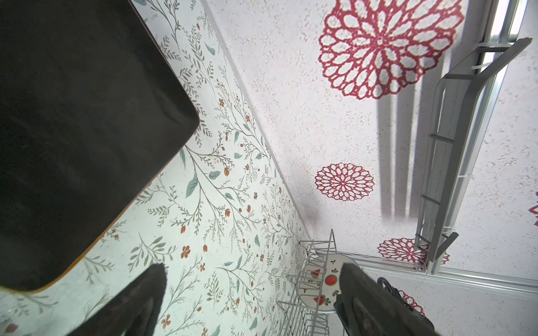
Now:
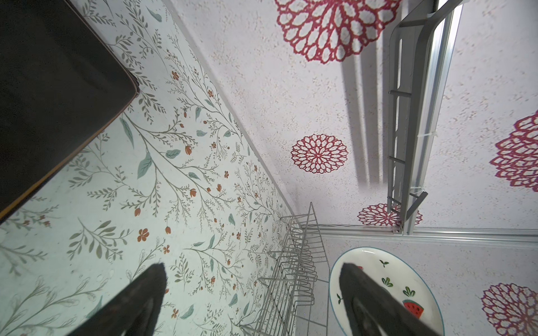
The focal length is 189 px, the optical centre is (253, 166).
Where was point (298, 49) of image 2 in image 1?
[335, 84]
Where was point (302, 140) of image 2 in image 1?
[328, 167]
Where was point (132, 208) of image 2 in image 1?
[179, 226]
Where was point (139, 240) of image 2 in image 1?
[182, 257]
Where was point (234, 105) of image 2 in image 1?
[265, 129]
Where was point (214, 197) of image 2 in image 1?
[244, 218]
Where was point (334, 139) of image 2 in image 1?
[362, 169]
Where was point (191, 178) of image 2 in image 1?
[227, 199]
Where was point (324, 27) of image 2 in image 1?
[363, 67]
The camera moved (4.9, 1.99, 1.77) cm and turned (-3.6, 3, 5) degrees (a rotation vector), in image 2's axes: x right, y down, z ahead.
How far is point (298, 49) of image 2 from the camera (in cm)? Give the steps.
Same point in image 1: (335, 84)
Lens distortion: small, but non-square pixels can throw off triangulation
Depth by eye ≈ 39.2 cm
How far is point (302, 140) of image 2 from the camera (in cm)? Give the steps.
Same point in image 1: (328, 167)
Lens distortion: small
Without the rotation = (328, 167) rotated by (3.6, -3, -5) degrees = (316, 149)
Disparity in x = 316 − 302 = 14 px
Pixels from centre = 316 − 253 = 63 px
Depth = (focal length × move right − pixels from centre × move ahead) / disparity = (189 × 4.9 − 63 × 1.77) / 14 = (926.1 − 111.51) / 14 = 814.59 / 14 = 58.2 cm
